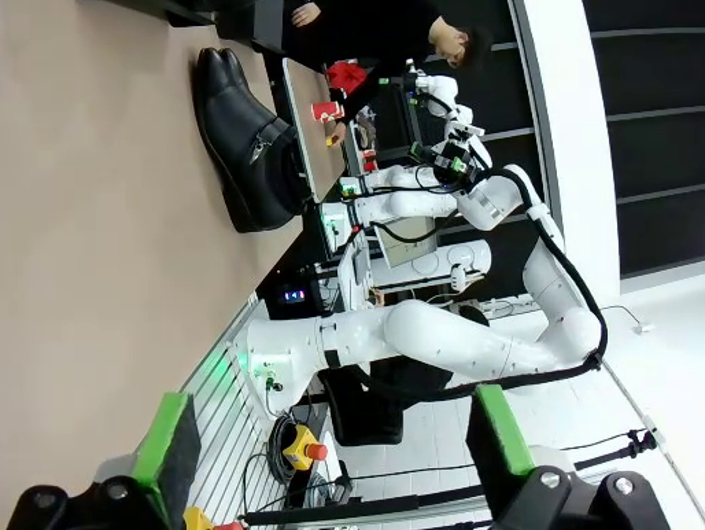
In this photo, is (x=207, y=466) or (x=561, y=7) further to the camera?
(x=561, y=7)

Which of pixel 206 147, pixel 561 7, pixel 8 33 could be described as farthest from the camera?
pixel 561 7

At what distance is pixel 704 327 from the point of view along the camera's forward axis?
374.7 centimetres

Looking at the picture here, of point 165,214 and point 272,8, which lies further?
point 272,8

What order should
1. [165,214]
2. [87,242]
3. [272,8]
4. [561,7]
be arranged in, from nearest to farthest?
[87,242], [165,214], [272,8], [561,7]

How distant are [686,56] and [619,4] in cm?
91.3

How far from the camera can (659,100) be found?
4.066m

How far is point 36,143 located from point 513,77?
4697 mm

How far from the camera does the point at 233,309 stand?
641mm

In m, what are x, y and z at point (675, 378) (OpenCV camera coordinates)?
(2.580, 0.898, 3.314)

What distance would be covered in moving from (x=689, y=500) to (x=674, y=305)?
241.8cm

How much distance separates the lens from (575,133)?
4.198 metres

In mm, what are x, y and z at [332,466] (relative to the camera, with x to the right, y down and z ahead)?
(-52, 550, 1287)

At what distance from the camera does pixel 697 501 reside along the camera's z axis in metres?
2.171

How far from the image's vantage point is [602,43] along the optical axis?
3.935 m

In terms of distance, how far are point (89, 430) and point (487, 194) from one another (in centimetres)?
101.1

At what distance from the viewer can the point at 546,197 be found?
15.046 feet

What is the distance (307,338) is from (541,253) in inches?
21.38

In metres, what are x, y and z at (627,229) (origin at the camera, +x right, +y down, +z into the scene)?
(2.795, -0.351, 4.519)

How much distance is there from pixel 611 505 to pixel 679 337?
15.335ft

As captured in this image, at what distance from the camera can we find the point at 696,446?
8.691 ft

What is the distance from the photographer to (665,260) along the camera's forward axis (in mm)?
4592

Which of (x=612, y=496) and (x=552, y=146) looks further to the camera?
(x=552, y=146)
